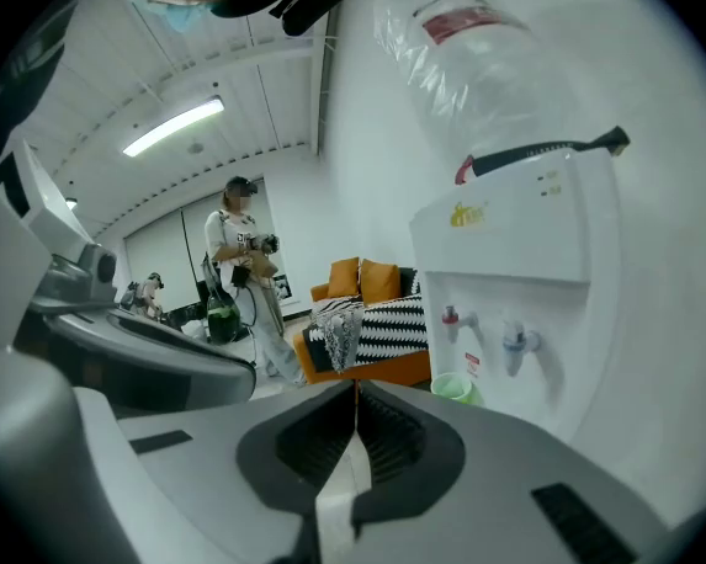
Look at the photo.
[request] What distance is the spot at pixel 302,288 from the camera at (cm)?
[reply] 308.5 centimeters
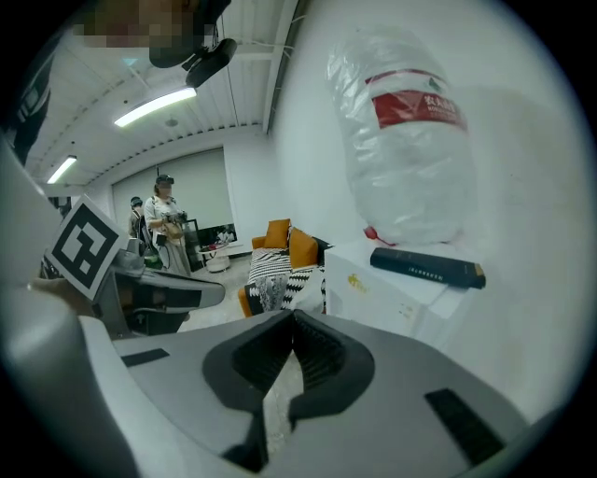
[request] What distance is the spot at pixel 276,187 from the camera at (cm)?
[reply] 288.6 centimeters
